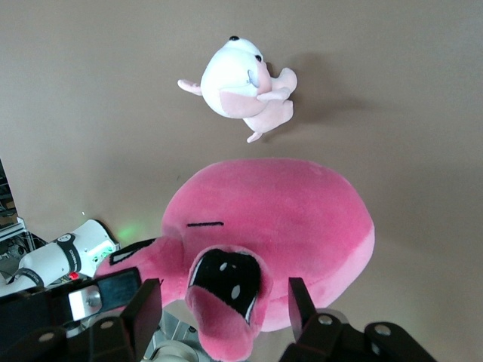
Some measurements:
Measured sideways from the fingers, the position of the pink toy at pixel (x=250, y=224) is 17 millimetres right.
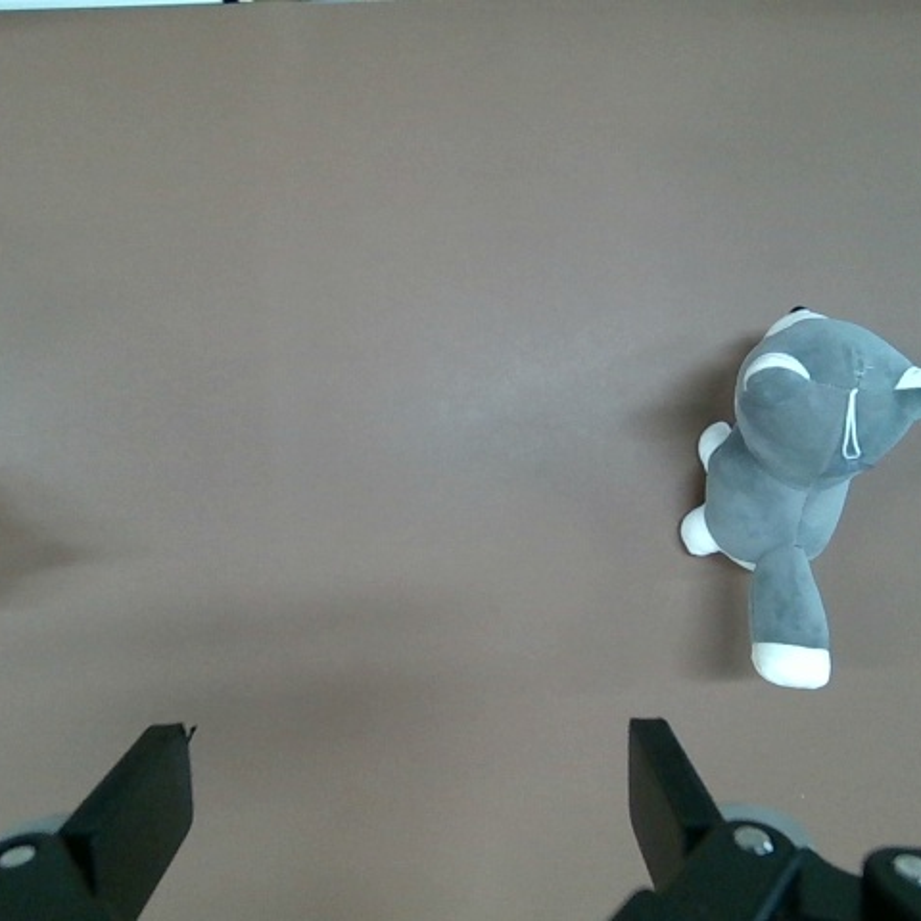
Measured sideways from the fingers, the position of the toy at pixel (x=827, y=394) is 254 millimetres right.
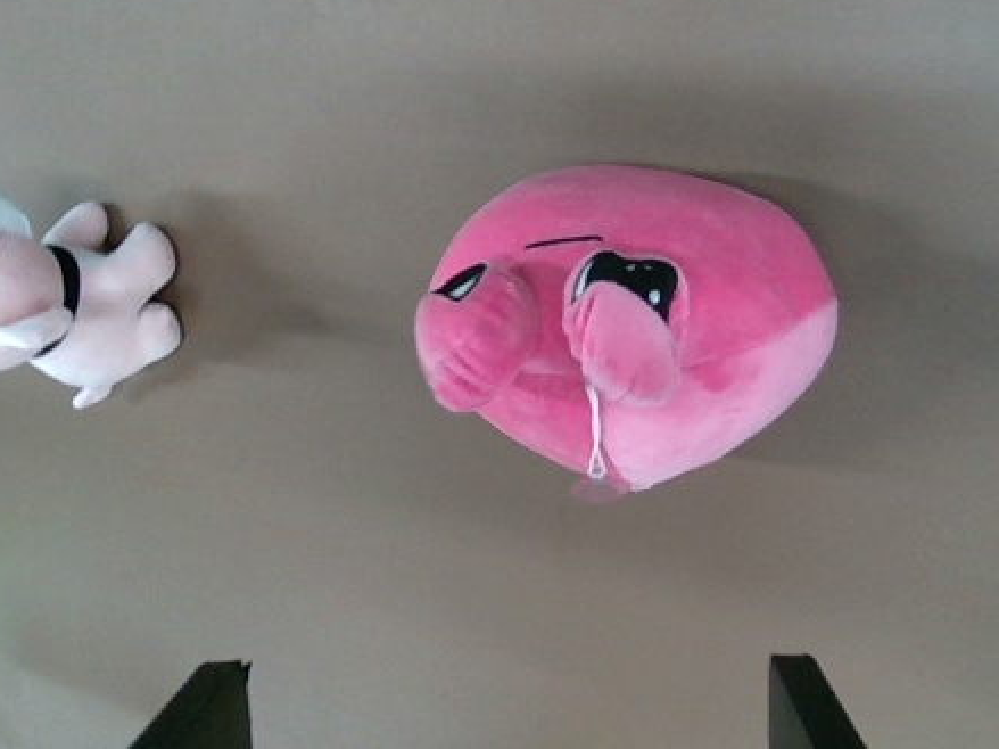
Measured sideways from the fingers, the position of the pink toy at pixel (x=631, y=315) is 33 millimetres right.
